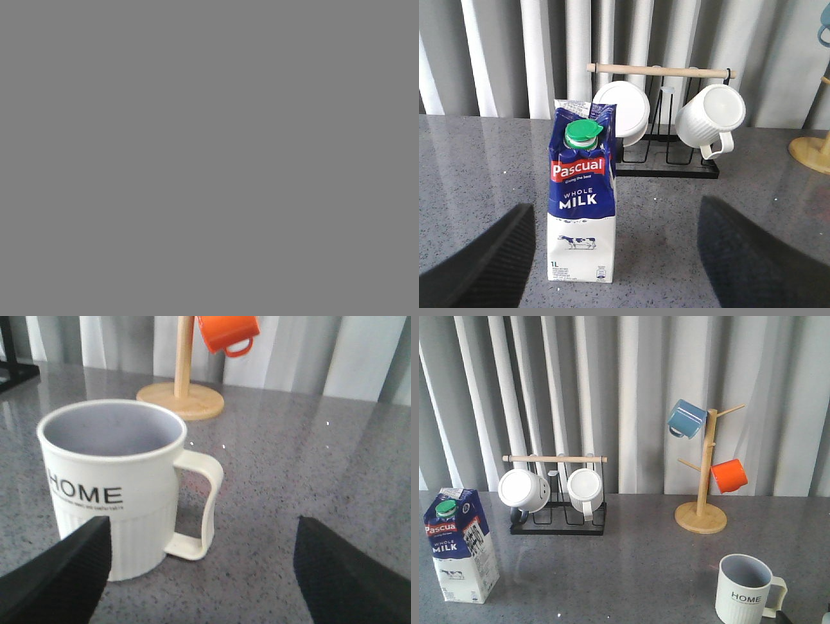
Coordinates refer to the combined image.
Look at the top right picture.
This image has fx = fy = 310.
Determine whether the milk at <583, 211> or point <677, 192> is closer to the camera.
the milk at <583, 211>
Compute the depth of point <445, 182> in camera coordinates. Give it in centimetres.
50.0 centimetres
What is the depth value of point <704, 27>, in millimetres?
642 millimetres
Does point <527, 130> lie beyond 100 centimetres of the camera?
no
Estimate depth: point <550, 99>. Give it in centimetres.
67.1 centimetres
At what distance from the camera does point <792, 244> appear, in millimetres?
442 millimetres
